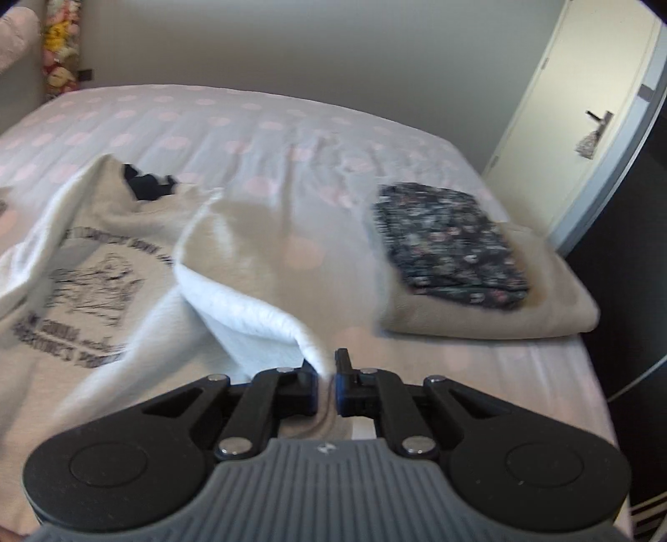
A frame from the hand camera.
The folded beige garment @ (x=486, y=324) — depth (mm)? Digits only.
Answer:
447
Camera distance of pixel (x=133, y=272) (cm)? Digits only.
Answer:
37
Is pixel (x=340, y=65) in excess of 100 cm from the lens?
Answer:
yes
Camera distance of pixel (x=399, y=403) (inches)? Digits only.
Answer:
3
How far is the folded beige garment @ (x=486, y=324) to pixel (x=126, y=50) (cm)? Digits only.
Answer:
228
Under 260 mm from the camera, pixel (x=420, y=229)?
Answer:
no
